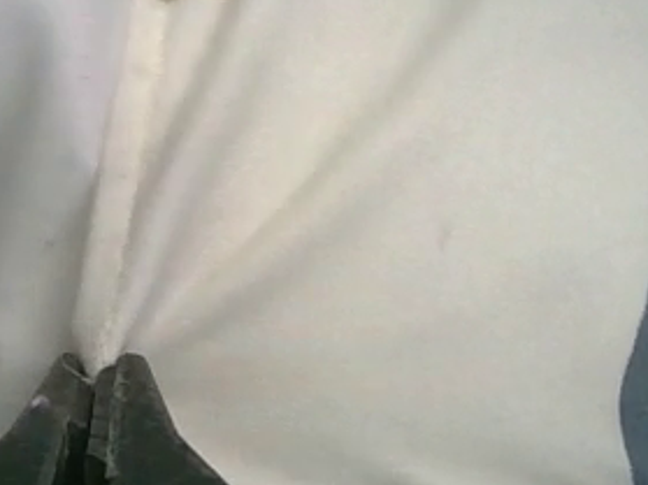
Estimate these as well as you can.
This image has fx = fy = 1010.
**Question:** Give the depth of the spot at pixel <382, 300> relative to the camera. [inches] A rough figure will do. Answer in a sentence.
**Answer:** That's 6 inches.

**Question:** What distance separates the pillowcase at pixel <393, 223> from the camera? [inches] A rough figure will do. Tell me briefly.
**Answer:** Roughly 6 inches from the viewpoint.

**Question:** Checking: how far is the spot at pixel <437, 409> from my camera right now? [inches] A rough figure will do. Answer in a sentence.
**Answer:** The camera is 6 inches from the spot at pixel <437, 409>.

